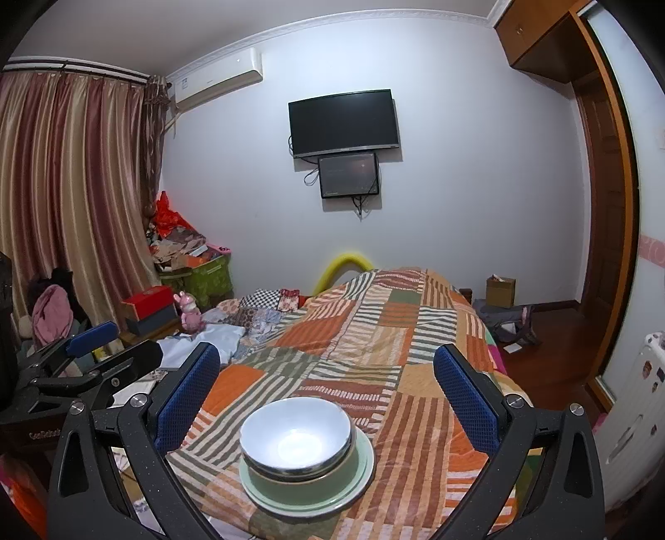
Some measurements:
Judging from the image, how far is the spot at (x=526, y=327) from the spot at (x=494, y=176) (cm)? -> Around 105.5 cm.
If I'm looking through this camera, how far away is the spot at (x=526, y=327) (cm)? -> About 126.2 cm.
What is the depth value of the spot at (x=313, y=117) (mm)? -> Approximately 1519 mm.
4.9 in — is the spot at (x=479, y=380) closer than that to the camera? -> Yes.
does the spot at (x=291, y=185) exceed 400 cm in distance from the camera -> No.
